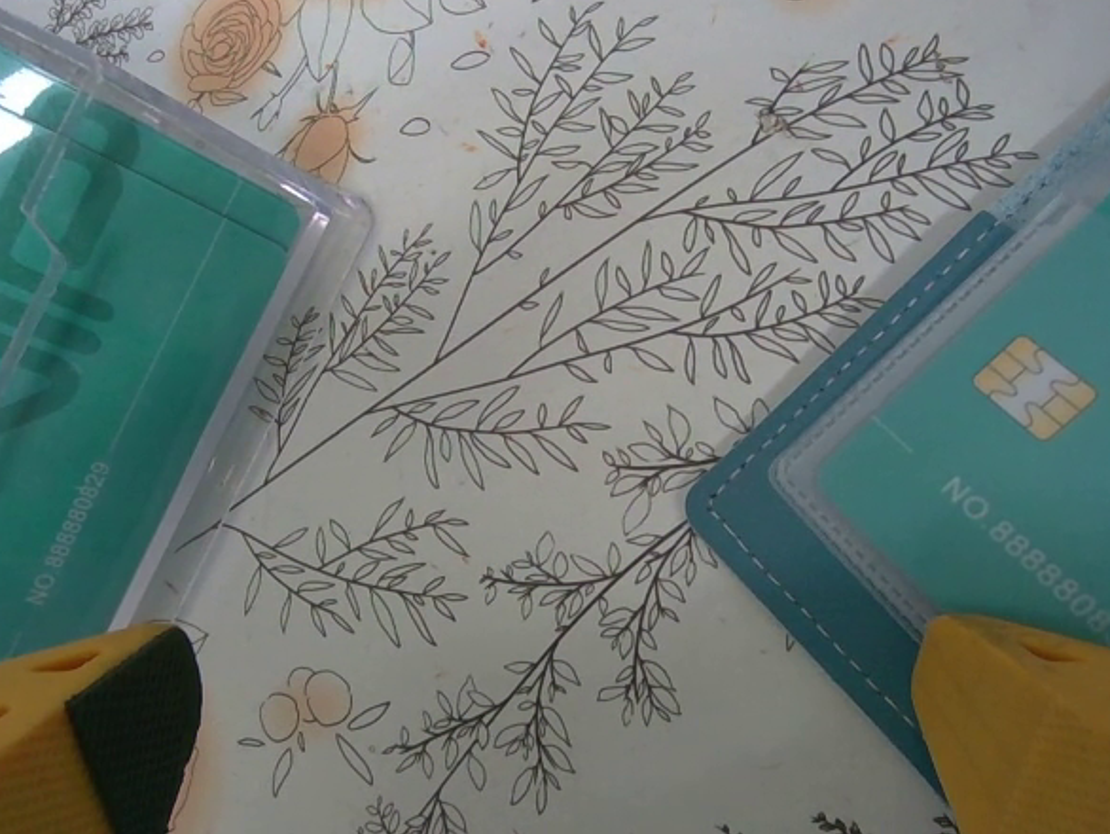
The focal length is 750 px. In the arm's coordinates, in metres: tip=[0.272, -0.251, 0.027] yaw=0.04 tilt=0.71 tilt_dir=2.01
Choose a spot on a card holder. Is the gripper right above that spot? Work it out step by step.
Card holder: pixel (932, 476)
Going straight down, the gripper lands at: (598, 637)
Offset right in the image: about 0.047 m
Offset up in the image: about 0.021 m
Image right, in the arm's axes = (cos(yaw), sin(yaw)) = (cos(0.04), sin(0.04)) = (0.999, 0.040)
Image up, in the arm's axes = (-sin(yaw), cos(yaw)) = (-0.040, 0.999)
Move = offset right * image right + offset up * image up = 0.047 * (0.999, 0.040) + 0.021 * (-0.040, 0.999) = (0.046, 0.023) m
Goal = tip + move = (0.272, -0.251) + (0.046, 0.023) = (0.318, -0.228) m
Distance to move = sqrt(0.046^2 + 0.023^2) = 0.051 m
Lined up (within 0.02 m)? 0.051 >= 0.02, so no
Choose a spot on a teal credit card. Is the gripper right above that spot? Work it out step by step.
Teal credit card: pixel (999, 474)
Going straight down, the gripper lands at: (598, 637)
Offset right in the image: about 0.055 m
Offset up in the image: about 0.022 m
Image right, in the arm's axes = (cos(yaw), sin(yaw)) = (cos(0.04), sin(0.04)) = (0.999, 0.040)
Image up, in the arm's axes = (-sin(yaw), cos(yaw)) = (-0.040, 0.999)
Move = offset right * image right + offset up * image up = 0.055 * (0.999, 0.040) + 0.022 * (-0.040, 0.999) = (0.054, 0.024) m
Goal = tip + move = (0.272, -0.251) + (0.054, 0.024) = (0.326, -0.227) m
Distance to move = sqrt(0.054^2 + 0.024^2) = 0.059 m
Lined up (within 0.02 m)? 0.059 >= 0.02, so no
